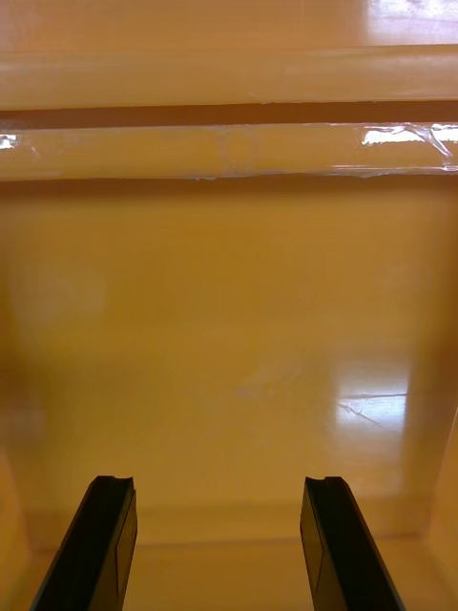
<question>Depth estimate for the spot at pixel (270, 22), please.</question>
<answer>It's 16.2 cm away.</answer>
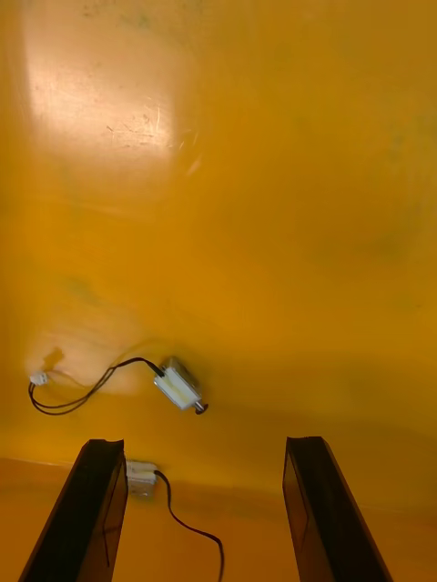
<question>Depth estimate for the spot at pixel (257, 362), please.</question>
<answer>It's 16.2 cm away.</answer>
